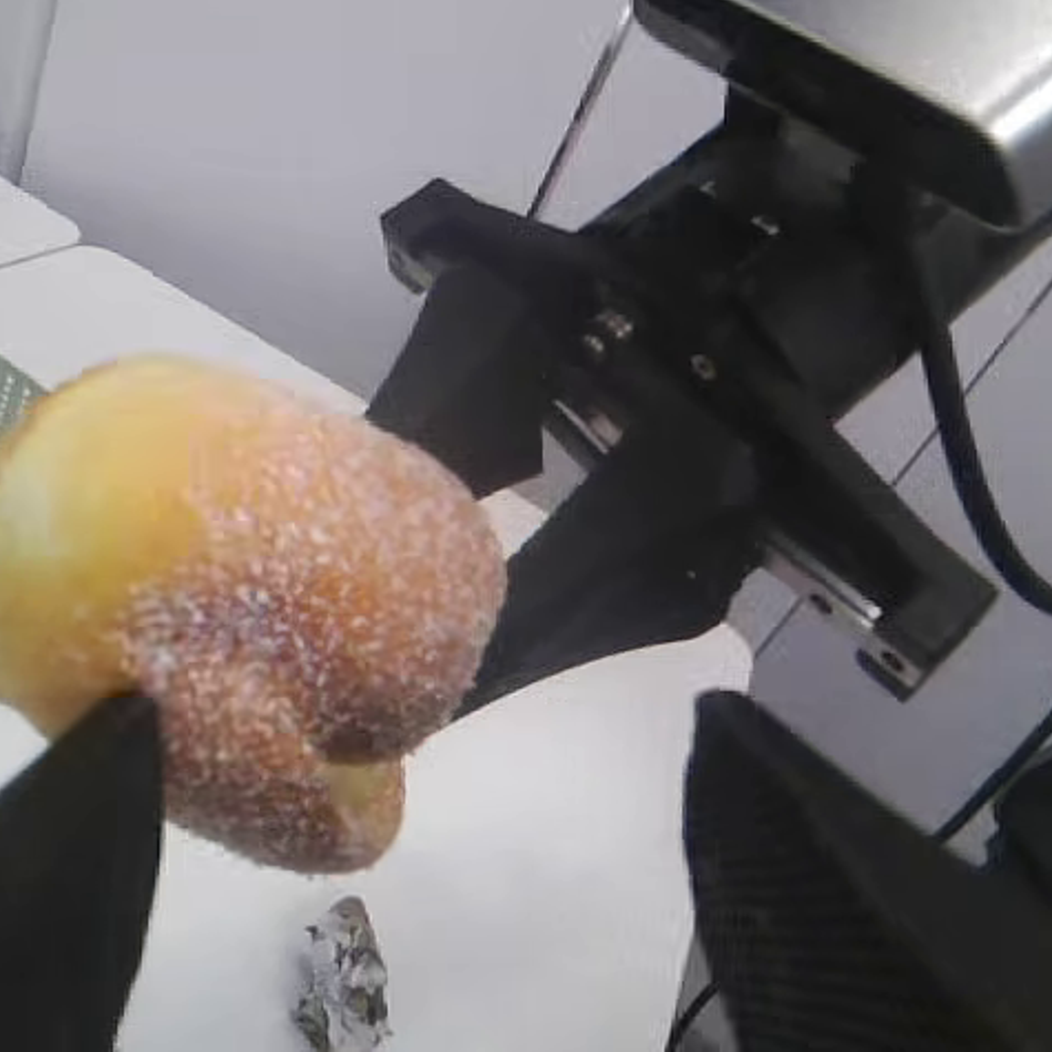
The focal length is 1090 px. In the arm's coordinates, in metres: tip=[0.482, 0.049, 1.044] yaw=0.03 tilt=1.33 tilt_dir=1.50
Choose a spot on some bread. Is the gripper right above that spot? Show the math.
Bread: at (224, 588)
Where the gripper would land: (356, 874)
Gap right in the picture ≈ -0.027 m
Gap up in the picture ≈ 0.010 m
Picture right, in the arm's axes = (cos(yaw), sin(yaw)) = (cos(0.03), sin(0.03)) = (1.000, 0.030)
Picture up, in the arm's axes = (-sin(yaw), cos(yaw)) = (-0.030, 1.000)
Move = gap right × picture right + gap up × picture up = -0.027 × (1.000, 0.030) + 0.010 × (-0.030, 1.000) = (-0.027, 0.009) m
Goal = tip + move = (0.482, 0.049) + (-0.027, 0.009) = (0.455, 0.058) m
Length of the move = √((-0.027)² + 0.009²) = 0.028 m
Lined up (within 0.02 m)? 0.028 ≥ 0.02, so no
